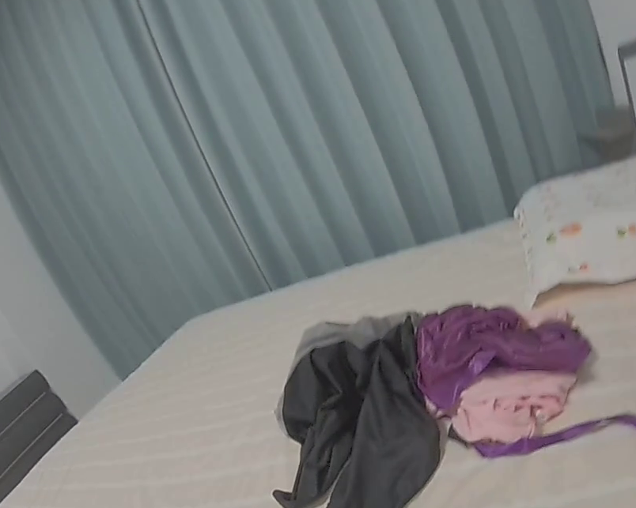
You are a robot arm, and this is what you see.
**How far into the scene is pixel [195, 367], counting from the camera?**
1.24 m

**Measure pixel [99, 292] to pixel [634, 119], straight line.**
2.92 m

**does pixel [605, 438] sit closer to the lens than pixel [373, 29] does**
Yes

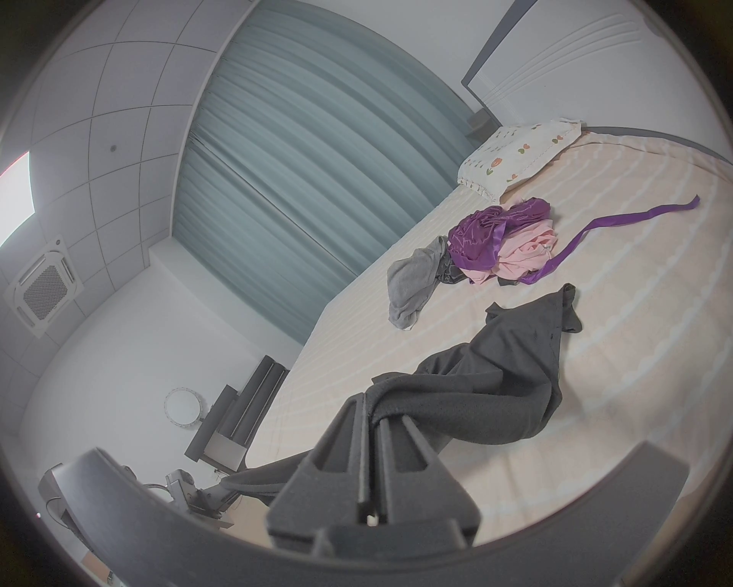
**How far into the scene is pixel [468, 182], counting from the camera?**
0.87 m

**Measure pixel [485, 313] to pixel [477, 241], straight line.**
0.15 m

**does pixel [512, 449] sit closer to the lens than pixel [218, 217] does**
Yes

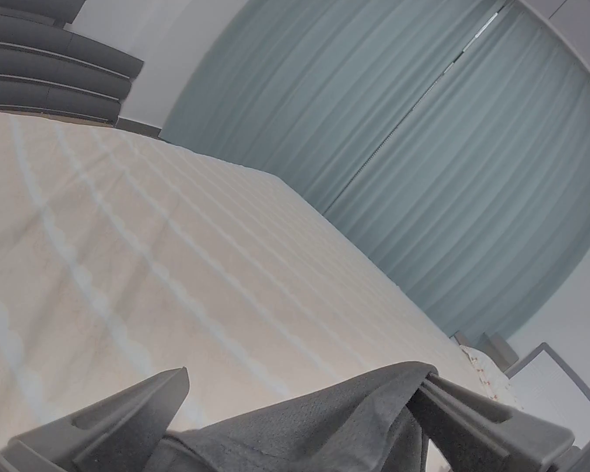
**How far into the scene is pixel [104, 187], counting from the camera?**
0.24 m

**Measure pixel [230, 185] to pixel [412, 330], straight line.**
0.71 m

**does pixel [266, 107] sit closer to the lens than pixel [412, 330] does**
No

